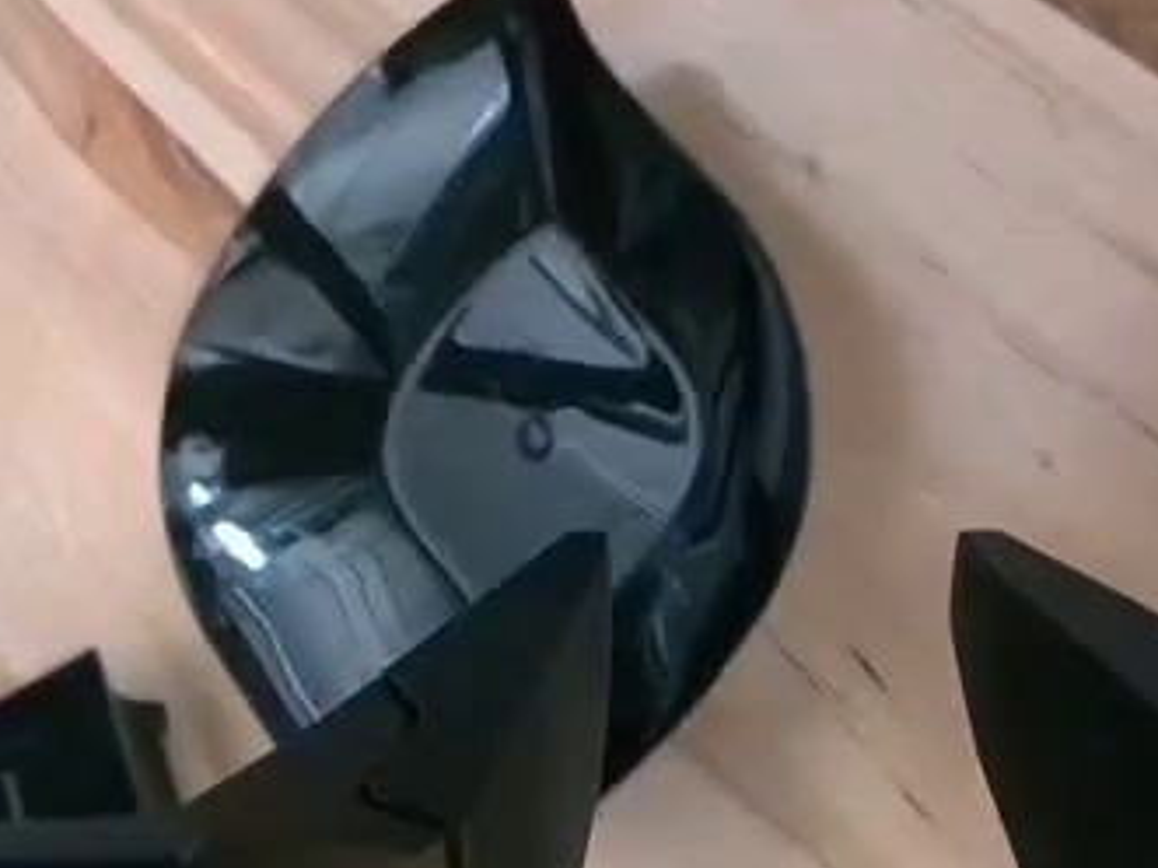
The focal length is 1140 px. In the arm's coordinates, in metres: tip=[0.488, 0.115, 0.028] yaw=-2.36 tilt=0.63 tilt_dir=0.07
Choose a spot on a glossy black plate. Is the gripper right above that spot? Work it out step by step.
Glossy black plate: pixel (484, 372)
Spot straight below the gripper: (891, 541)
Offset right in the image ≈ -0.038 m
Offset up in the image ≈ 0.020 m
Image right, in the arm's axes = (cos(yaw), sin(yaw)) = (cos(-2.36), sin(-2.36)) = (-0.710, -0.704)
Image up, in the arm's axes = (-sin(yaw), cos(yaw)) = (0.704, -0.710)
Move = offset right × image right + offset up × image up = -0.038 × (-0.710, -0.704) + 0.020 × (0.704, -0.710) = (0.041, 0.013) m
New position = tip + move = (0.488, 0.115) + (0.041, 0.013) = (0.529, 0.128) m
Length of the move = √(0.041² + 0.013²) = 0.043 m
Lined up (within 0.02 m)? 0.043 ≥ 0.02, so no
